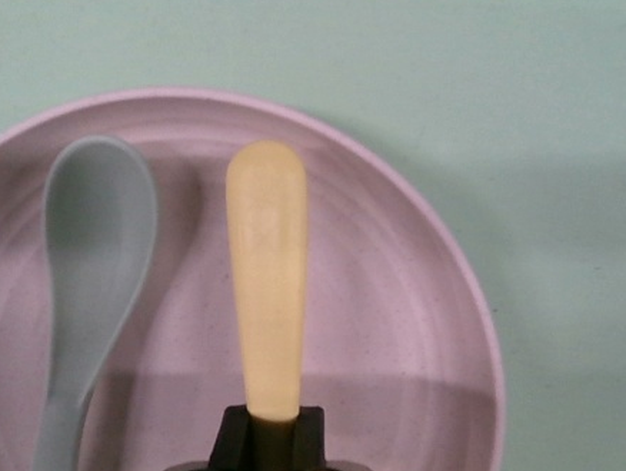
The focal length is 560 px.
Does the fork located at (x=267, y=269) appear deeper in the image than the plate located at (x=399, y=317)? Return a boolean.
False
Tell me how far into the scene the grey-green spoon located at (x=89, y=275) sits, measured from the camera. Report lengths in inches.
6.5 inches.
is the spot at pixel (x=550, y=289) nearer to camera compared to the spot at pixel (x=45, y=120)
Return a boolean.
False
